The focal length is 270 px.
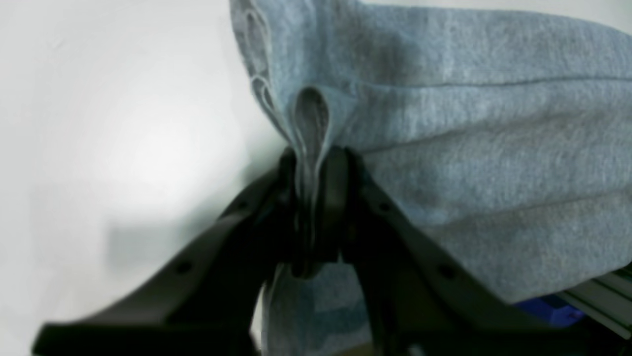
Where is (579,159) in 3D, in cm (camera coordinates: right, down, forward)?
(14.9, -1.2, 15.3)

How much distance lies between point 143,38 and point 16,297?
136 millimetres

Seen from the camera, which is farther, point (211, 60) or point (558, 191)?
point (558, 191)

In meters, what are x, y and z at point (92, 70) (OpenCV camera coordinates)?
(-0.084, -0.041, 0.097)

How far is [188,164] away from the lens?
0.393 ft

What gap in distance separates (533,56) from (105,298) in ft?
0.816

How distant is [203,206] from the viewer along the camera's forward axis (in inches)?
5.06

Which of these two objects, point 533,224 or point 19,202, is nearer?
point 19,202

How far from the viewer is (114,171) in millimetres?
113

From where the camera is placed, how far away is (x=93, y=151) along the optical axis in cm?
10.8

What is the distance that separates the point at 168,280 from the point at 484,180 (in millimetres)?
147

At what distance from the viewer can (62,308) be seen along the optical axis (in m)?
0.131

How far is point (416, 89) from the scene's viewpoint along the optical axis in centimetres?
12.1

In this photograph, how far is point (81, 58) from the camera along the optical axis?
0.095 meters

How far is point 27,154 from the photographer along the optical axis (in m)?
0.102

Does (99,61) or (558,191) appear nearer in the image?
(99,61)

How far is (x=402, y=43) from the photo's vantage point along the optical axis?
11.6cm

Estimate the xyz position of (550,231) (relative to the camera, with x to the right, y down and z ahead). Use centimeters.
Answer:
(13.9, 3.0, 16.1)

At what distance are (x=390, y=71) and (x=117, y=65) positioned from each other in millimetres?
108

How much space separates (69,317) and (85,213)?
0.204 ft

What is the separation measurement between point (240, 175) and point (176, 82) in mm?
47
